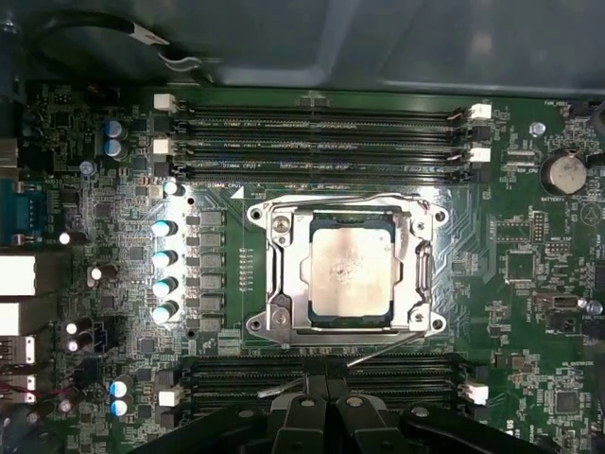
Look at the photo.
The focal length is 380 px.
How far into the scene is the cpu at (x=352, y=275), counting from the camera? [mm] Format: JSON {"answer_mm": 186}
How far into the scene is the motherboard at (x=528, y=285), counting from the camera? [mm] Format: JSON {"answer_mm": 200}
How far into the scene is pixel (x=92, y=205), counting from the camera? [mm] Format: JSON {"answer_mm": 185}
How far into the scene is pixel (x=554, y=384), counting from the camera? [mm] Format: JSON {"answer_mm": 203}
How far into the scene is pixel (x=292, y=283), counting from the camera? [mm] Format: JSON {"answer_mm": 186}
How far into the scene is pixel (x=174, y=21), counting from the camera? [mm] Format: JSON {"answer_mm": 135}
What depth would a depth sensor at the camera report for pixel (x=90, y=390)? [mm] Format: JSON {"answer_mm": 186}
